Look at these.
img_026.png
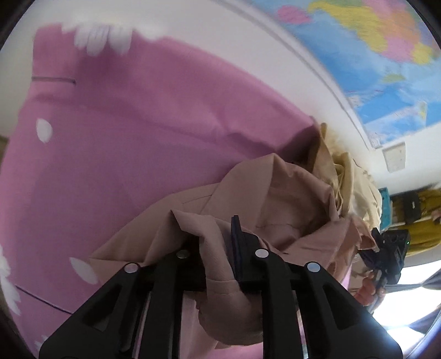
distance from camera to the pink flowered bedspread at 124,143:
6.6 inches.
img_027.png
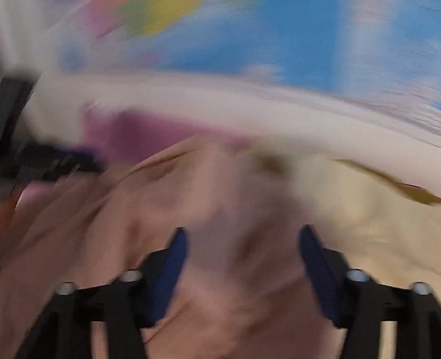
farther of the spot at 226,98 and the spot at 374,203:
The spot at 226,98.
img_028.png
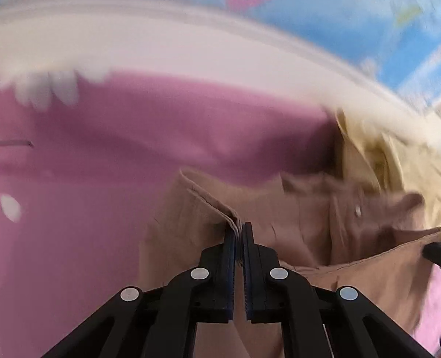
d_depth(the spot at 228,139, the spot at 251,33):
3.7 inches.
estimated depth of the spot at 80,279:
6.7 inches.
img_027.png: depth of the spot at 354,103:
7.3 inches.
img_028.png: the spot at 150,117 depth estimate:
10.2 inches.
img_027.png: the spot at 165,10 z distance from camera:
9.1 inches.
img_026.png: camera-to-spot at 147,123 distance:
7.7 inches.
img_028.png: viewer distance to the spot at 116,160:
10.2 inches.
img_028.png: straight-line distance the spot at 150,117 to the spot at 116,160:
2.6 inches.
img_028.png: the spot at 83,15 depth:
6.2 inches.
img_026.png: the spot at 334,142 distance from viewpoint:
10.9 inches.
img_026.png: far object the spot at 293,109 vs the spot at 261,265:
The spot at 293,109.
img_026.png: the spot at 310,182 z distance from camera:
9.3 inches.
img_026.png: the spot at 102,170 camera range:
5.9 inches.
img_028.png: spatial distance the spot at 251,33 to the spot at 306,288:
9.9 inches.
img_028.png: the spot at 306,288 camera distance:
2.6 inches.
